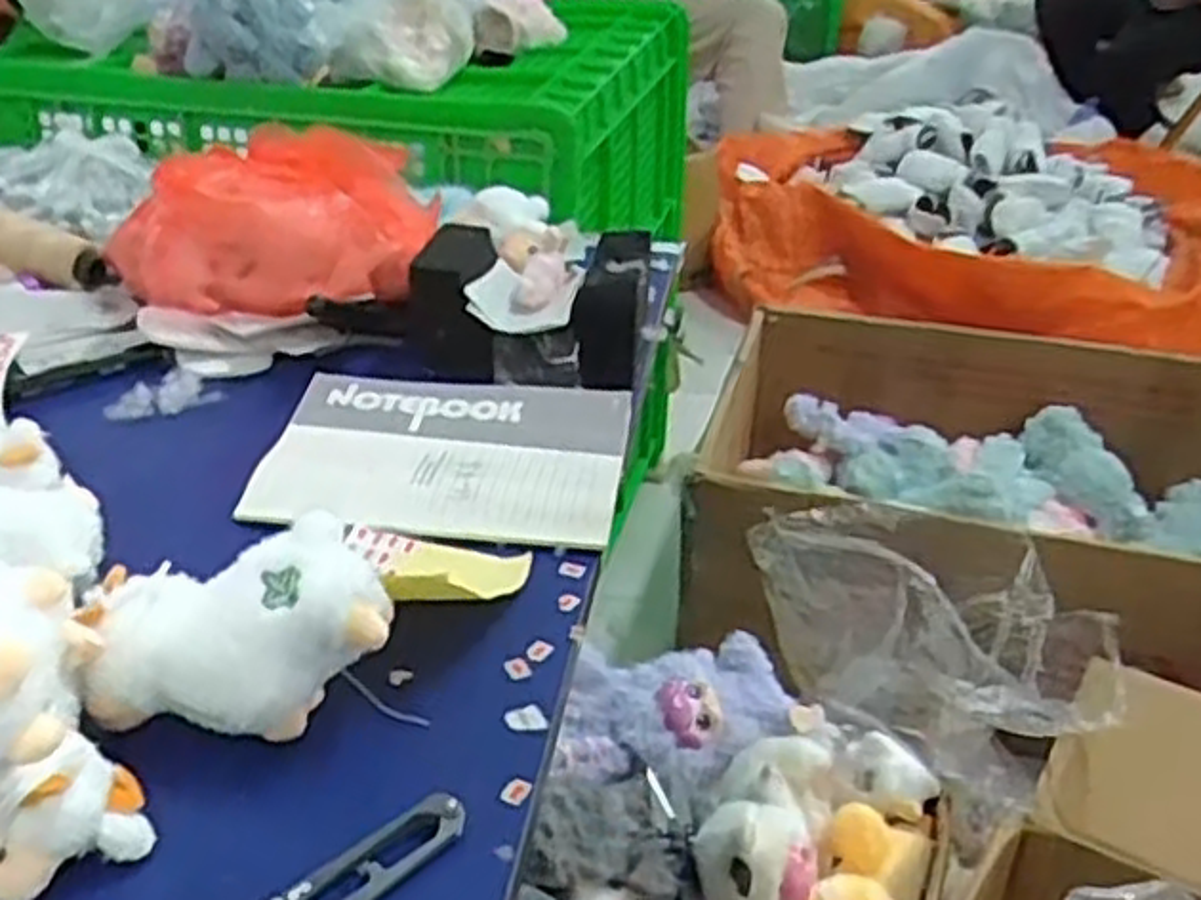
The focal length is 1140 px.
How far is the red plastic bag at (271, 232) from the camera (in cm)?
81.6
